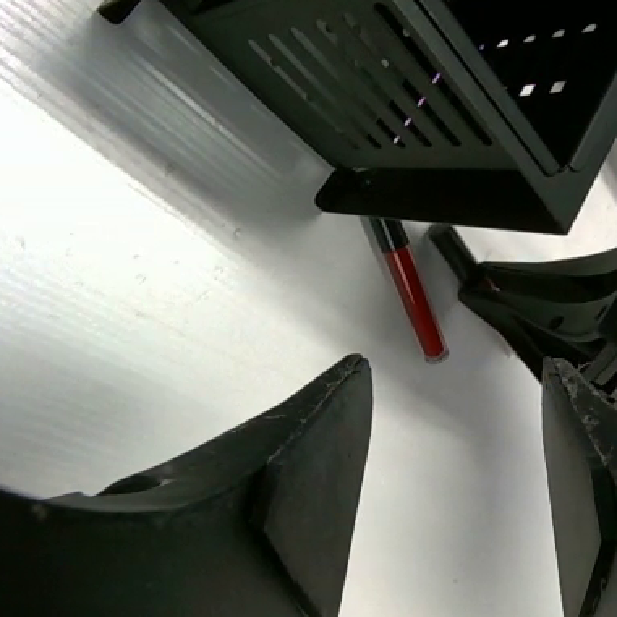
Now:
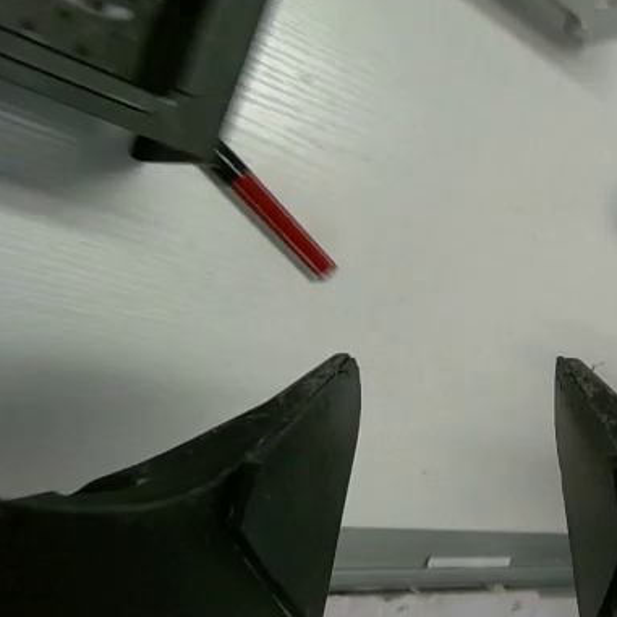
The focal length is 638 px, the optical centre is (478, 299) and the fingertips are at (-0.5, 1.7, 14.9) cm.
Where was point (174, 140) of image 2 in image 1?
[552, 204]
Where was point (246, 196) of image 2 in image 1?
[399, 268]
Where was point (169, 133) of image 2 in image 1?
[551, 197]
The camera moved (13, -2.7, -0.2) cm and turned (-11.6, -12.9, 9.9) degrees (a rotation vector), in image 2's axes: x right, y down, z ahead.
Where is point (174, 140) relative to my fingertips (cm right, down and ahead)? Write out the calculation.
Same point in image 1: (552, 204)
Lens distortion: small
Corrected for the turn = (552, 204) rotated by (11.6, 12.9, -9.9) degrees = (681, 31)
Parallax in x = 681 - 174 = 507 px
Pixels from centre = 681 - 478 = 203 px
Depth = (focal length × move right - pixels from centre × move ahead) / parallax = (638 × 13 - 203 × (-0.2)) / 507 = (8294 - (-40.6)) / 507 = 8334.6 / 507 = 16.4 cm
Right of the camera = (x - centre x) × depth / focal length = (174 - 478) × 16.4 / 638 = -7.8 cm
Down from the camera = (y - centre y) × depth / focal length = (140 - 299) × 16.4 / 638 = -4.1 cm
From the fingertips = (right, down, depth) - fingertips = (-7.8, -4.1, 16.4) - (-0.5, 1.7, 14.9) = (-7.3, -5.8, 1.5) cm
Would the fingertips close on that exact spot? no
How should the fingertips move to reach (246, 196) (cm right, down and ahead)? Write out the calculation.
Same point in image 1: (399, 268)
Lens distortion: small
Corrected for the turn = (399, 268) rotated by (11.6, 12.9, -9.9) degrees = (527, 138)
Parallax in x = 527 - 246 = 281 px
Pixels from centre = 527 - 478 = 49 px
Depth = (focal length × move right - pixels from centre × move ahead) / parallax = (638 × 13 - 49 × (-0.2)) / 281 = (8294 - (-9.8)) / 281 = 8303.8 / 281 = 29.6 cm
Right of the camera = (x - centre x) × depth / focal length = (246 - 478) × 29.6 / 638 = -10.8 cm
Down from the camera = (y - centre y) × depth / focal length = (196 - 299) × 29.6 / 638 = -4.8 cm
From the fingertips = (right, down, depth) - fingertips = (-10.8, -4.8, 29.6) - (-0.5, 1.7, 14.9) = (-10.3, -6.5, 14.7) cm
Would the fingertips close on that exact spot? no
